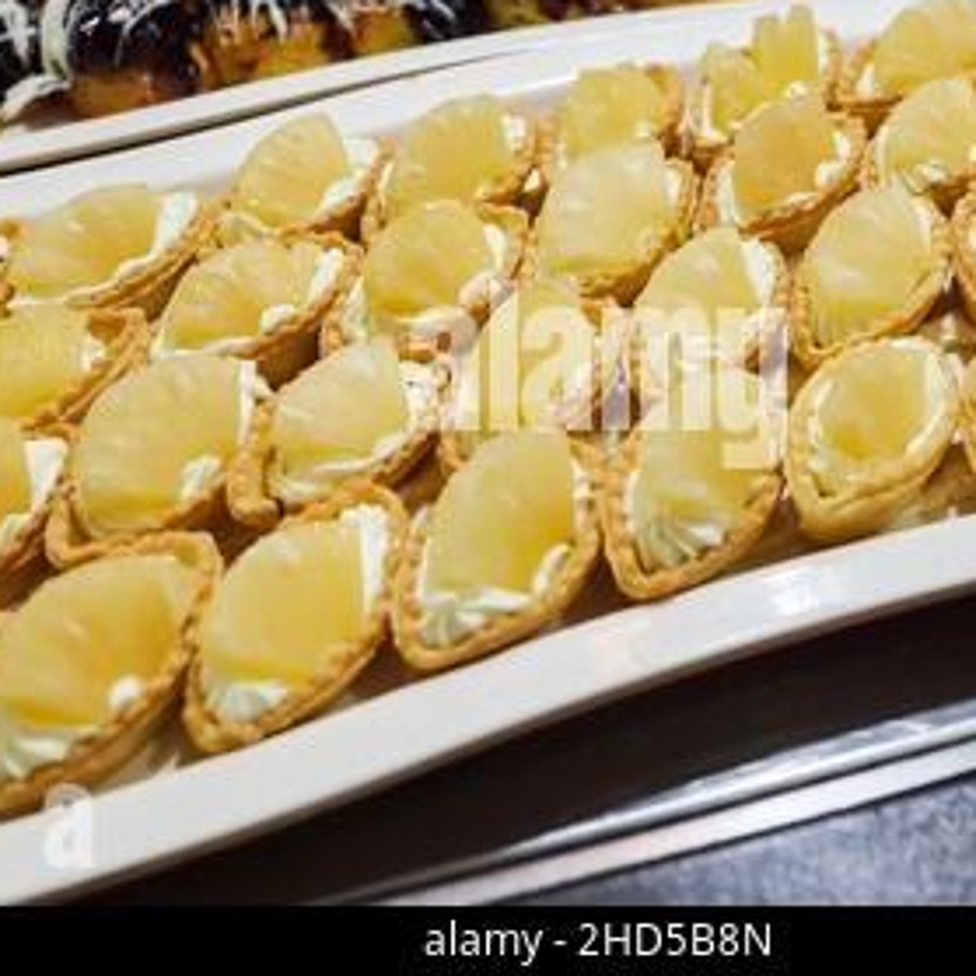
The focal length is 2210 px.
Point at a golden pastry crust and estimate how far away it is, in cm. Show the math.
Position in the image: (127, 718)
Edges: (15, 809), (218, 554)
Apparent span = √((218 - 15)² + (809 - 554)²) = 326 px
True span ≈ 6.6 cm
Distance from the camera = focal length · true span / apparent span = 2210 · 6.6 / 326 = 44.7 cm
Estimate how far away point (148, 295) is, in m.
0.569
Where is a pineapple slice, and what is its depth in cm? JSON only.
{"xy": [85, 645], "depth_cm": 45.6}
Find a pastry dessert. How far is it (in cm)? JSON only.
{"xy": [85, 669], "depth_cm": 45.4}
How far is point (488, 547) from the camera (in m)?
0.472
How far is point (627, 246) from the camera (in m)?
0.564
